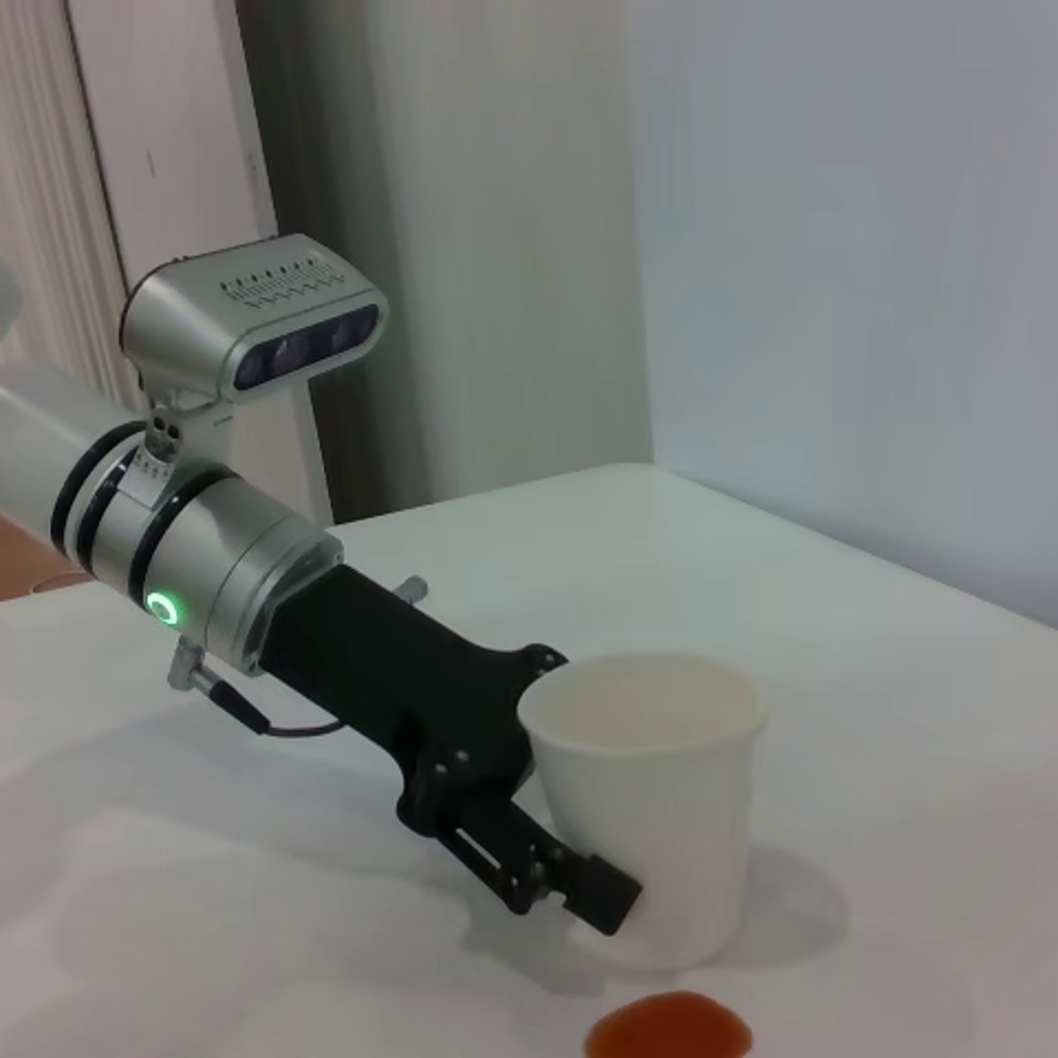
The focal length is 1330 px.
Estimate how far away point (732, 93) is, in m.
0.801
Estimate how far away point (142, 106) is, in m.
2.592
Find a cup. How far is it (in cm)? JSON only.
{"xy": [664, 805], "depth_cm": 39.6}
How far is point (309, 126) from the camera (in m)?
2.291
